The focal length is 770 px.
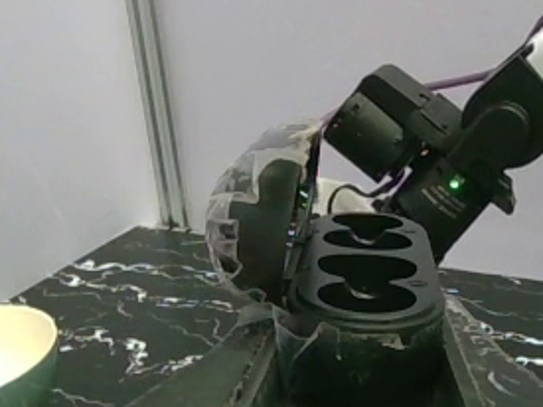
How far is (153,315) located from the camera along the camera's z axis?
32.72 inches

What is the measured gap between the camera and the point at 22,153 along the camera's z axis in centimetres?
90.4

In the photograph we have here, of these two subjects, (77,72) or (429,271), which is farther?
(77,72)

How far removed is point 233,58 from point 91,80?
176 millimetres

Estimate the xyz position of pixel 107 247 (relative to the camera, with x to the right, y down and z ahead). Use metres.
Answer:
(-0.205, 0.057, 1.014)

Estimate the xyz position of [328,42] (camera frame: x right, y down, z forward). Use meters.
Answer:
(0.069, -0.189, 0.907)

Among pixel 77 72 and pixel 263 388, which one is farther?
pixel 77 72

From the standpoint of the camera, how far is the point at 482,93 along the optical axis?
1.519ft

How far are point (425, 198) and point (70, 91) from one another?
1.889 ft

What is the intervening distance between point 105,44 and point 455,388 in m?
0.955

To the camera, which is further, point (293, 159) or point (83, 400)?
point (83, 400)

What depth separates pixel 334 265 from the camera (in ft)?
0.443

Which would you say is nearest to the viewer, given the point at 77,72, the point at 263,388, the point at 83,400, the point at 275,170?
the point at 263,388

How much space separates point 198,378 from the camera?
3.98 inches

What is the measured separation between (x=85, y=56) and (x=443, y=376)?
0.925 m

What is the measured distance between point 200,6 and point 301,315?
35.64 inches

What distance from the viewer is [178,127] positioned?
106.7 cm

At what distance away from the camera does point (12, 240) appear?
90.9 centimetres

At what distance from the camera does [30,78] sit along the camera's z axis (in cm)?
90.0

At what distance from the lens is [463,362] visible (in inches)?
4.09

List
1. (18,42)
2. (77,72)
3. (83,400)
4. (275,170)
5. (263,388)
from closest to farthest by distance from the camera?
1. (263,388)
2. (275,170)
3. (83,400)
4. (18,42)
5. (77,72)

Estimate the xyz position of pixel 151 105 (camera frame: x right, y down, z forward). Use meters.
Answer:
(-0.157, -0.130, 1.060)

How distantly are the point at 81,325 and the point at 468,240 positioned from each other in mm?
446
